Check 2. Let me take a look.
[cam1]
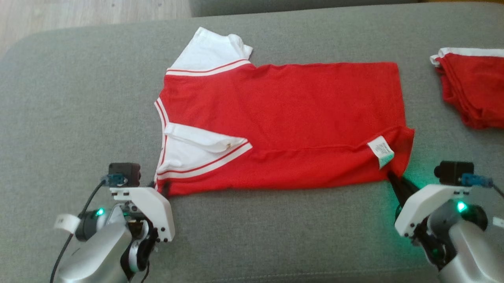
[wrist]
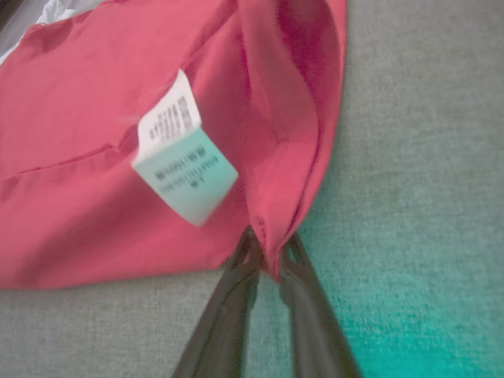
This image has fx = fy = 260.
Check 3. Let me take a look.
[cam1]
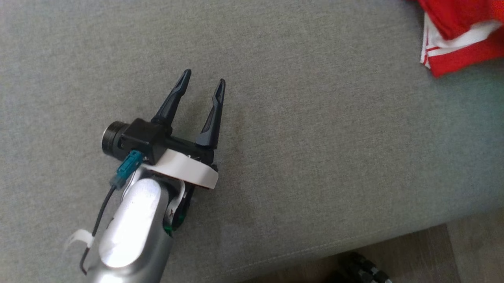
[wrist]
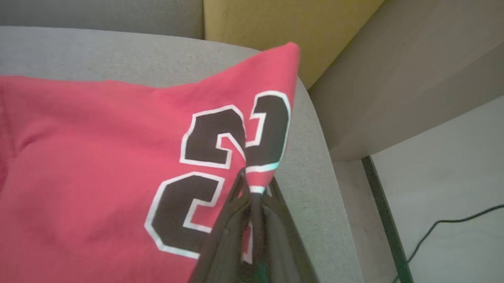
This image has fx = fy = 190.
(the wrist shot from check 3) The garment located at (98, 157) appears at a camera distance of 18 centimetres.
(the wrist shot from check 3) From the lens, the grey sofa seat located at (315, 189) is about 25 centimetres away.
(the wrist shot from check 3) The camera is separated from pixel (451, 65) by 29 centimetres.
